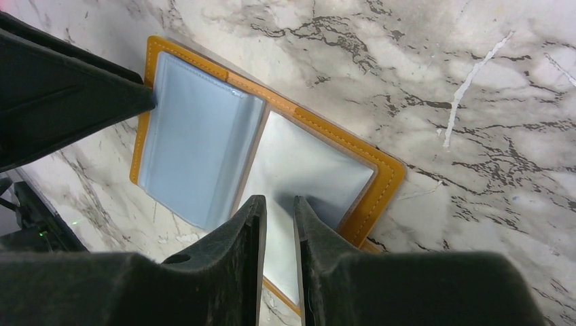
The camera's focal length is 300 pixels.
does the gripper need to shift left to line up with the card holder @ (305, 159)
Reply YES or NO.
NO
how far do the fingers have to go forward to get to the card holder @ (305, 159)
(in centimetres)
About 1.4 centimetres.
